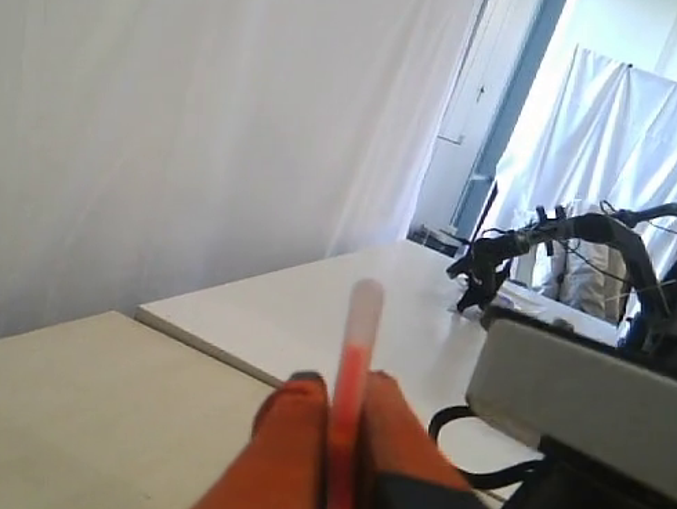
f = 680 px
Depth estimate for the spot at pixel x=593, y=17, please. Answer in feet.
17.3 feet

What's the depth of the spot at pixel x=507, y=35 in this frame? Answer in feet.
16.0 feet

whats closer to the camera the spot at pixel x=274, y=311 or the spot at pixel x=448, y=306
The spot at pixel x=274, y=311

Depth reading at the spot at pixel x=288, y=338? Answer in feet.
3.8 feet

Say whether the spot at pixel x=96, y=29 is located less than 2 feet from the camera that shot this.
No

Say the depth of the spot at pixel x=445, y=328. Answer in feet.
5.0 feet

